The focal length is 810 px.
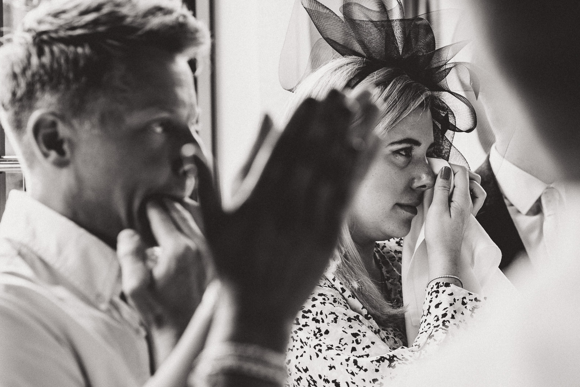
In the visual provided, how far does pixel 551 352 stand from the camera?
404 millimetres

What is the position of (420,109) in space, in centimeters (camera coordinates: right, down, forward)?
(31, -20, 193)

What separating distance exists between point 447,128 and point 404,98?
211 mm

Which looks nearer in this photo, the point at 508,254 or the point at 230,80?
the point at 508,254

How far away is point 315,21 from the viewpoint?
1831 mm

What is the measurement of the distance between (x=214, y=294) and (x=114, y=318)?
241 mm

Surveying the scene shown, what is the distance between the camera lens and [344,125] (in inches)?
23.7

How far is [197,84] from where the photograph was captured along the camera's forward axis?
2.59 meters

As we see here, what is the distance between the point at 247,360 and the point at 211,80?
2.09m

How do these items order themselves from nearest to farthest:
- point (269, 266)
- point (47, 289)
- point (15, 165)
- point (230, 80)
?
point (269, 266), point (47, 289), point (15, 165), point (230, 80)

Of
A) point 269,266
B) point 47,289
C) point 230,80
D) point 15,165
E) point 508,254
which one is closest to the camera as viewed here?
point 269,266

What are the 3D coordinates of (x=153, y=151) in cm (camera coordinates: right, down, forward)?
(-16, -5, 96)

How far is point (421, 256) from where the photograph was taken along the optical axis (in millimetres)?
1854

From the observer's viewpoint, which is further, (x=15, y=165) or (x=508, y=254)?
(x=508, y=254)

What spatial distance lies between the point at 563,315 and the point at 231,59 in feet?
7.32

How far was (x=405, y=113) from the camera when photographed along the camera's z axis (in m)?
1.90

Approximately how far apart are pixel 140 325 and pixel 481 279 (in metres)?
1.06

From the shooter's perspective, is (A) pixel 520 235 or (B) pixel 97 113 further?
(A) pixel 520 235

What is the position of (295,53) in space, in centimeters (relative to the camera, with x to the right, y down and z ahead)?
(1, -36, 209)

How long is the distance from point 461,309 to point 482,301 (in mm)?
72

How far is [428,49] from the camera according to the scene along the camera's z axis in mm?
1962

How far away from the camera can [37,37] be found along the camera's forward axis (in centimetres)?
95

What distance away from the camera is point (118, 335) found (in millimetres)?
900
